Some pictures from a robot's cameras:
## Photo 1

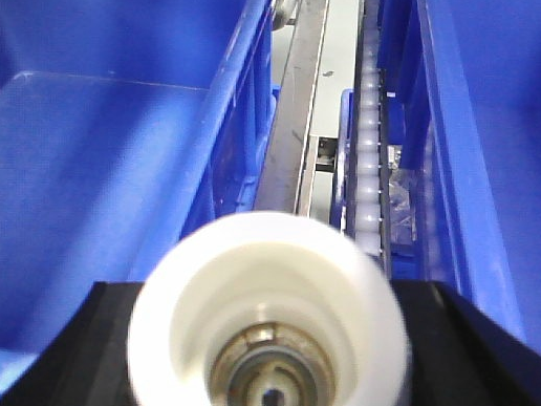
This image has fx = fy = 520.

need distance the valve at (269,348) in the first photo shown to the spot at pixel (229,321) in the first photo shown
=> 10 millimetres
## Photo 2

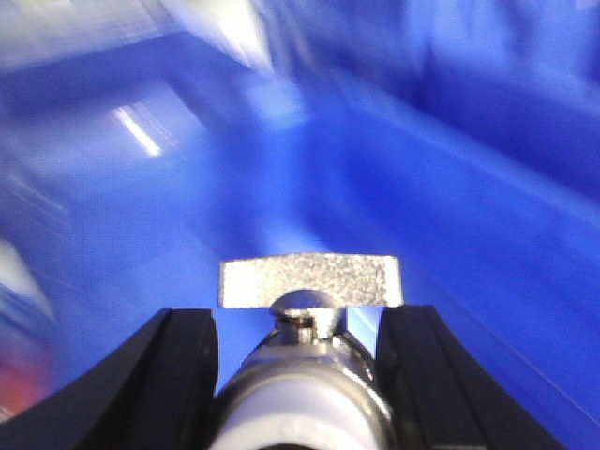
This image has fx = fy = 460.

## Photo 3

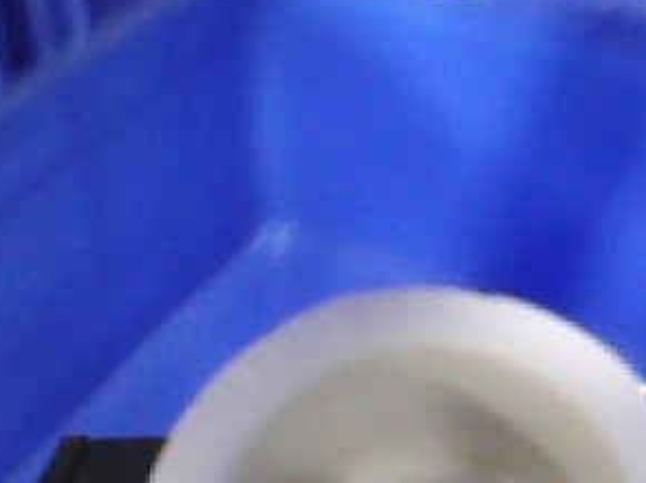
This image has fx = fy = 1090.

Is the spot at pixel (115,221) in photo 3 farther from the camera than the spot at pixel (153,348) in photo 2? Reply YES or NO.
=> YES
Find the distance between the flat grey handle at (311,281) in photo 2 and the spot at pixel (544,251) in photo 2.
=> 270 millimetres
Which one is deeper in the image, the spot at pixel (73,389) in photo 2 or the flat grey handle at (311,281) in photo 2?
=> the flat grey handle at (311,281) in photo 2
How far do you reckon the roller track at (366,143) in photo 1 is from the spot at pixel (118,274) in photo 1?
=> 290 millimetres
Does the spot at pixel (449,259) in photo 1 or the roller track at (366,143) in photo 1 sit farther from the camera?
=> the roller track at (366,143) in photo 1
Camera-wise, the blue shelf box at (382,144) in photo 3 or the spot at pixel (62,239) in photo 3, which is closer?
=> the spot at pixel (62,239) in photo 3
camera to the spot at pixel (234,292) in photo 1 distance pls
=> 102 millimetres
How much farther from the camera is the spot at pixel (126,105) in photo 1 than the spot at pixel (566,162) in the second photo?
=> 145 millimetres
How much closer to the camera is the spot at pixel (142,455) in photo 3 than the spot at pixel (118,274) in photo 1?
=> 319 millimetres
